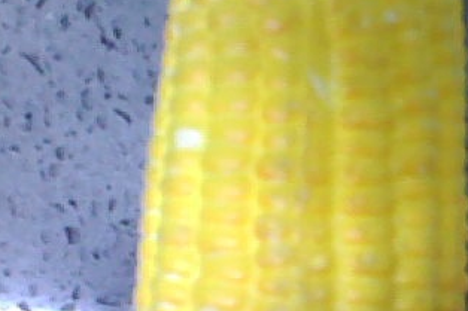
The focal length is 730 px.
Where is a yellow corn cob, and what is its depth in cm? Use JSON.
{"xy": [304, 277], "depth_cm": 8.7}
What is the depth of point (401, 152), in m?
0.092
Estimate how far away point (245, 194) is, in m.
0.088
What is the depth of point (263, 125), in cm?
8.9
